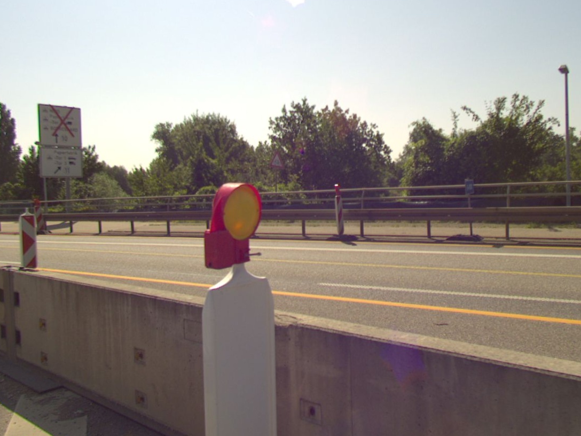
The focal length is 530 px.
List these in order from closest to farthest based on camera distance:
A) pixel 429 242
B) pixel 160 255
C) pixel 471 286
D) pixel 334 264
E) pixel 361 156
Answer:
pixel 471 286 < pixel 334 264 < pixel 429 242 < pixel 160 255 < pixel 361 156

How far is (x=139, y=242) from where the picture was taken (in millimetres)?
19925

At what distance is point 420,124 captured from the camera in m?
19.0

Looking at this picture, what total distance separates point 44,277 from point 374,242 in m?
8.29

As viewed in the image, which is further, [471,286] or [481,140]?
[481,140]

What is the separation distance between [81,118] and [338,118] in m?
15.8

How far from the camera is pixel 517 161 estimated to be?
1673cm

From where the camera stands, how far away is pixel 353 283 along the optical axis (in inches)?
344

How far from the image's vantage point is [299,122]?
1271 inches

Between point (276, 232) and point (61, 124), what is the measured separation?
1730cm

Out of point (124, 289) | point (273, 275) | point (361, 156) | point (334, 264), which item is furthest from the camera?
point (361, 156)

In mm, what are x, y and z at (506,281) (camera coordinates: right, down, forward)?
(3350, 950, 8161)

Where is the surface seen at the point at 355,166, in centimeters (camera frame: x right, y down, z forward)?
(348, -266, 2805)

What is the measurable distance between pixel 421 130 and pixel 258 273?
433 inches

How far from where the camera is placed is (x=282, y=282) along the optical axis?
9.28 meters

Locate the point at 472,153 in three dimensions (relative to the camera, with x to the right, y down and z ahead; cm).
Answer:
(617, -213, 1771)

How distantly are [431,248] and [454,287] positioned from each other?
17.0 ft

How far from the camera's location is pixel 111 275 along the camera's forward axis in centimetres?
1118

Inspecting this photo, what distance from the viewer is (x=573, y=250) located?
11.1 meters

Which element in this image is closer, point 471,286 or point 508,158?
point 471,286

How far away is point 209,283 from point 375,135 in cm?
2341

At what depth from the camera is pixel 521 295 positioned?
7087mm

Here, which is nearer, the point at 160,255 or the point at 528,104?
the point at 160,255
